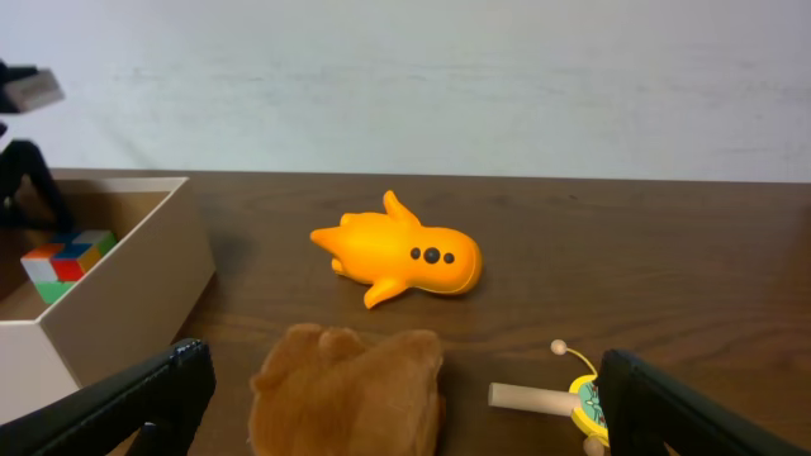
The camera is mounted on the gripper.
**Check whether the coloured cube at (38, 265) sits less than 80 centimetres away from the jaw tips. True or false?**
True.

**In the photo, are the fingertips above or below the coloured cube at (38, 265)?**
Below.

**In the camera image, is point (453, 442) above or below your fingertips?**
Below.

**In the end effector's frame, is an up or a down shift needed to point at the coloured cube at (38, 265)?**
down

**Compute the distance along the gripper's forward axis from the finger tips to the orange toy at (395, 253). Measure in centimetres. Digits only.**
23.3

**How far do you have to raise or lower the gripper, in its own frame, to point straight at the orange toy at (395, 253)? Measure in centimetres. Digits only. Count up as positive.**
-9.4

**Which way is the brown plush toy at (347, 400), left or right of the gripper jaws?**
left

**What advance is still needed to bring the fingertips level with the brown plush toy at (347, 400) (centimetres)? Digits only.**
7.8

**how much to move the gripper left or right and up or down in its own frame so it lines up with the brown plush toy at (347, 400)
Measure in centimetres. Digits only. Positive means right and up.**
[-2.7, -9.3]

